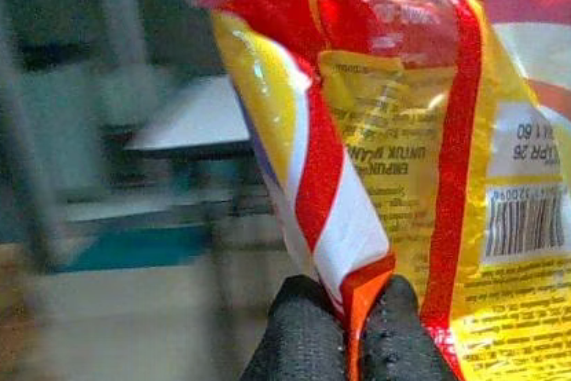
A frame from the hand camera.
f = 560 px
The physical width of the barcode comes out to 1.3 centimeters.
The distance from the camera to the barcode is 13.3 centimeters.
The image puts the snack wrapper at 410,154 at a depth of 12.0 centimeters.
